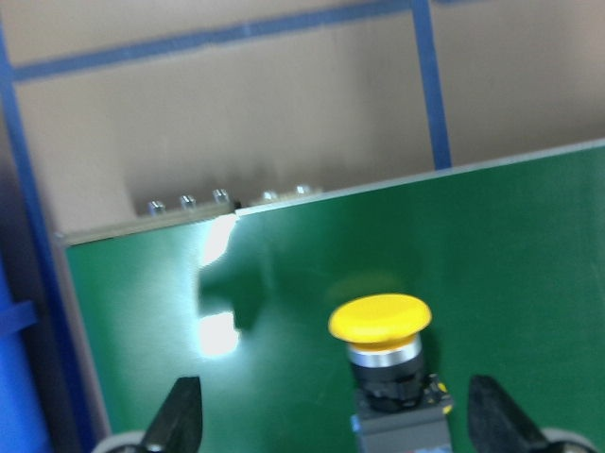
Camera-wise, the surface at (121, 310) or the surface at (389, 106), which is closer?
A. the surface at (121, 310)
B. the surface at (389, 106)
A. the surface at (121, 310)
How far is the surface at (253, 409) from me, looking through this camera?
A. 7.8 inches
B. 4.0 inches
A. 7.8 inches
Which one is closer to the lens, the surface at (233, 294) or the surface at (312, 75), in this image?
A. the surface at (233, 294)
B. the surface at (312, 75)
A. the surface at (233, 294)
